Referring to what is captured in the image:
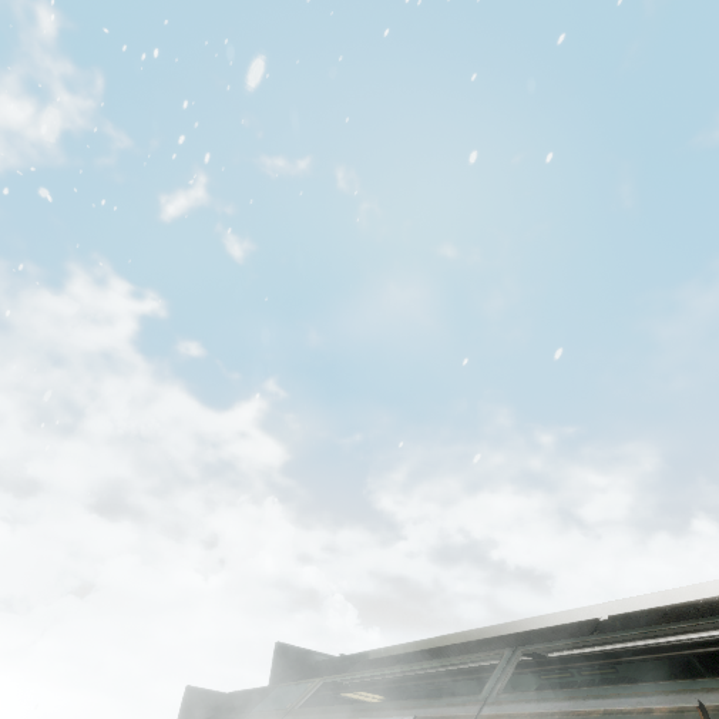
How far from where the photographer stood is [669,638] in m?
3.92

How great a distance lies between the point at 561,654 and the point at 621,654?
1.71 ft

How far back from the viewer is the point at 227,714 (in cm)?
750

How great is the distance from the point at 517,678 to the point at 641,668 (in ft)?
7.23

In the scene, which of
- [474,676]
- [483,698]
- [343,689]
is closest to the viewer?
[483,698]

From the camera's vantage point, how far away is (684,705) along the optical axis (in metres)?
2.86

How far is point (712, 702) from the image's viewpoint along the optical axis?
277 cm

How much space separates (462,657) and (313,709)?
91.6 inches

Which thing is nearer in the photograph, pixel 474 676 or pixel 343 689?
pixel 474 676

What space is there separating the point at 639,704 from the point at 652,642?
46.2 inches

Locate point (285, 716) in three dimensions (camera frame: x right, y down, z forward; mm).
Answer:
(-1069, 5012, 5996)

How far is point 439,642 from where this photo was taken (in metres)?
7.66

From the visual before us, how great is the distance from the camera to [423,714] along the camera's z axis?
427cm

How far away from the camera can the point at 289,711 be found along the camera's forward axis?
6102mm

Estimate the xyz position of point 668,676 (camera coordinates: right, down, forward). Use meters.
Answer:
(4.39, 4.62, 6.65)

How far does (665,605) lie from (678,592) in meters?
0.30

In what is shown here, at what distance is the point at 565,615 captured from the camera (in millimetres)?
6251

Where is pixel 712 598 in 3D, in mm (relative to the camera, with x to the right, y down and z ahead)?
(3661, 2550, 4929)

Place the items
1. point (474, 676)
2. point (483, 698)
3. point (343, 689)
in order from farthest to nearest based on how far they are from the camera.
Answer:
point (343, 689)
point (474, 676)
point (483, 698)

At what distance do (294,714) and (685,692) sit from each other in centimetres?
505

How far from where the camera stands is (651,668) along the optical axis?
675 cm
